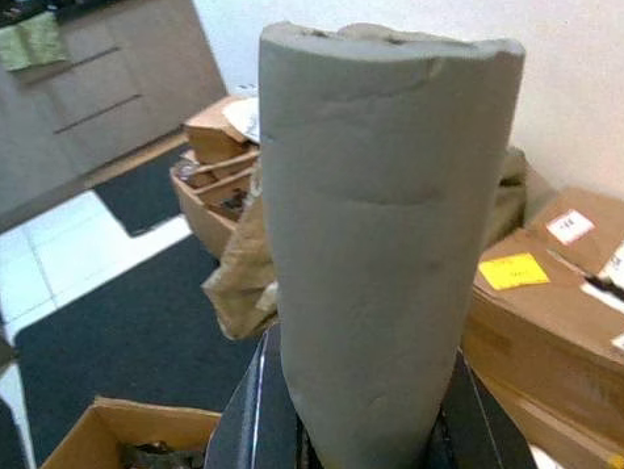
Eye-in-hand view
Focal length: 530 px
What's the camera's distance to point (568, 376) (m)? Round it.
Around 0.78 m.
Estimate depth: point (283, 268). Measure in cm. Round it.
Around 6 cm.
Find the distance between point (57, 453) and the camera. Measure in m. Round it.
Around 0.98 m.
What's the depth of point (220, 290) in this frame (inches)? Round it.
Around 38 in.
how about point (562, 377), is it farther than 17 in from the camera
Yep.
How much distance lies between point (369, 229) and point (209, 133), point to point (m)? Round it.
Around 1.33 m.
